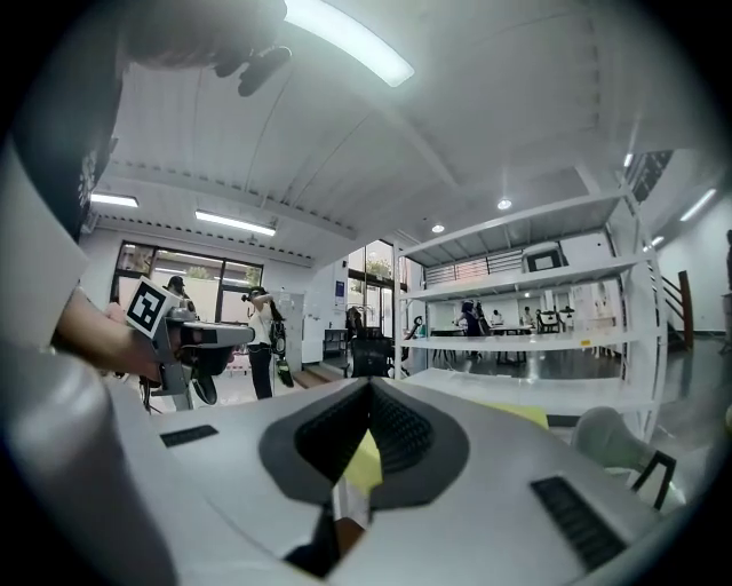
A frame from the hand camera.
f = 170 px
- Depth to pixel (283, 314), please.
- 3586 millimetres
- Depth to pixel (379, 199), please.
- 2313 millimetres
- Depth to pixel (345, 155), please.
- 1558 millimetres
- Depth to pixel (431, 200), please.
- 2061 millimetres
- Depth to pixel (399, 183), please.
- 1987 millimetres
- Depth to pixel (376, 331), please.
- 2276 millimetres
